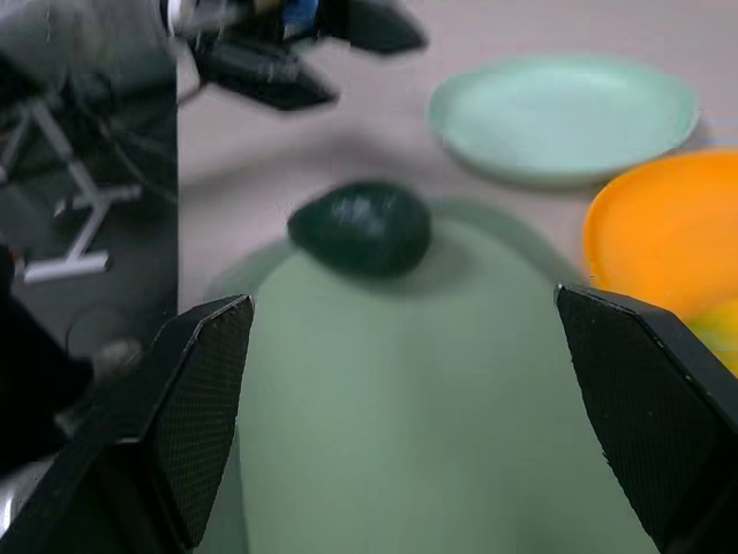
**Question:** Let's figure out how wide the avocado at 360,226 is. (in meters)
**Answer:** approximately 0.051 m

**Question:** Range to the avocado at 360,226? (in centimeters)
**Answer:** approximately 23.3 cm

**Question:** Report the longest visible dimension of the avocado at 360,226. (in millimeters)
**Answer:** approximately 79 mm

